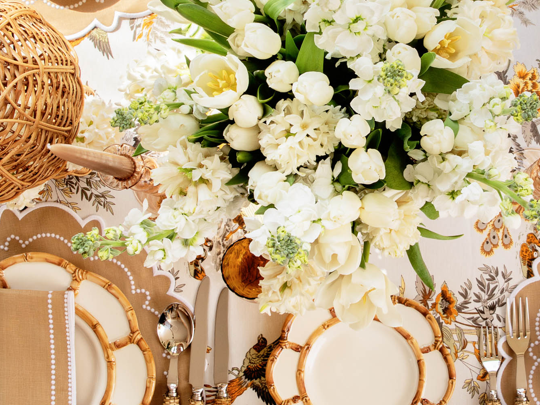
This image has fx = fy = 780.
Could you check if point [98, 17] is closer to the camera than 40 cm? Answer yes or no. no
Find the distance between the tan linen napkin at [34, 377] and the camera. 89.0 cm
Estimate how far from the lens the cream ceramic plate at [361, 383] is. 91.4 cm
distance camera the silver spoon at [173, 346] 92.3 cm
How far away from the viewer does point [405, 177] sit? 66.4 cm
I want to know how far the silver knife at [197, 384] is from the camera. 91.0 cm
Length of the straight line joining the silver knife at [197, 384] and the cream ceramic plate at [361, 383]? 19.1 cm
